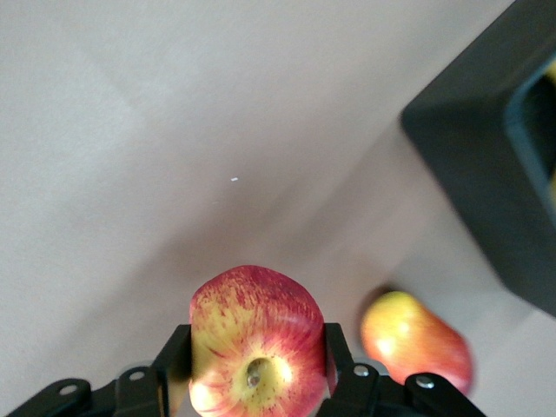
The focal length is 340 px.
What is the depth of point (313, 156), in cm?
23.9
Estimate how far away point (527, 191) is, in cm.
18.6
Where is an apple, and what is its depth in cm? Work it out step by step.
Position in the image: (404, 334)
Endpoints: (367, 309), (468, 389)
Span in pixels = √((468 - 367)² + (389 - 309)²) = 129 px
Physical span ≈ 9.6 cm
Depth = focal length × physical span / span in pixels = 340 × 9.6 / 129 = 25.3 cm
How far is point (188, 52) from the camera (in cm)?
20.1
